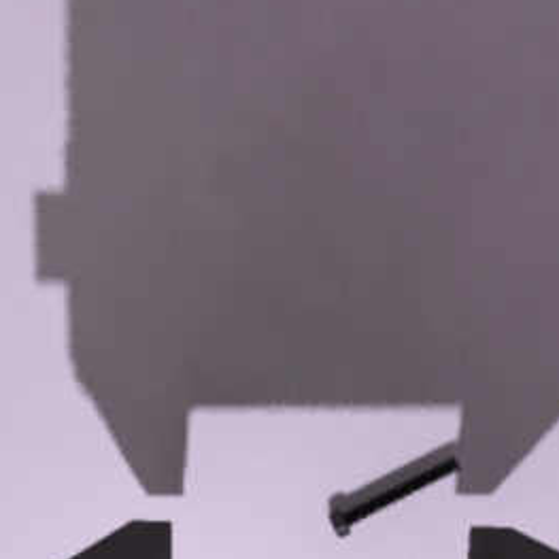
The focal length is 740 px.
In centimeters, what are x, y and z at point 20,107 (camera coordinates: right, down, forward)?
(-4.2, -2.8, 11.7)

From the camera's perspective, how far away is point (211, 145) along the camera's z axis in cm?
12.0

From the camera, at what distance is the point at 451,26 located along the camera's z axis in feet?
0.390

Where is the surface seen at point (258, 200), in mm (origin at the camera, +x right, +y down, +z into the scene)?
(-4, -13, 121)

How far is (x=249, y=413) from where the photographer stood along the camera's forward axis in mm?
126

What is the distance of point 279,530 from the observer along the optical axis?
129 mm

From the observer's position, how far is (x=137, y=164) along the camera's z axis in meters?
0.119

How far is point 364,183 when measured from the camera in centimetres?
12.2

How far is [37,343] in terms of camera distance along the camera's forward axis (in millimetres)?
123

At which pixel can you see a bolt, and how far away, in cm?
[392, 496], 12.5 cm

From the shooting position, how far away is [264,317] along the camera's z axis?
124mm
